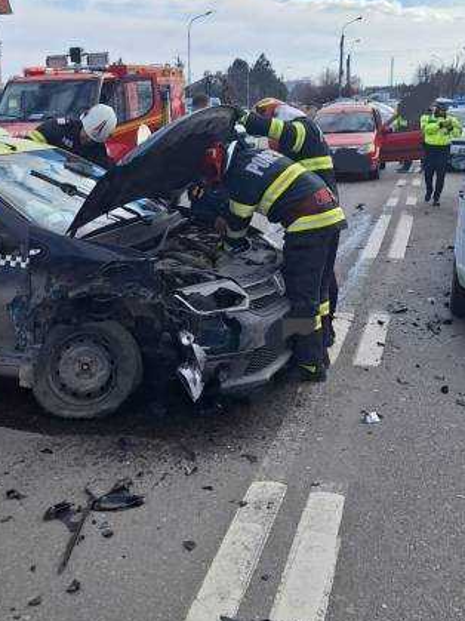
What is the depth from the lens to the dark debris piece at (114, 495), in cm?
340.4
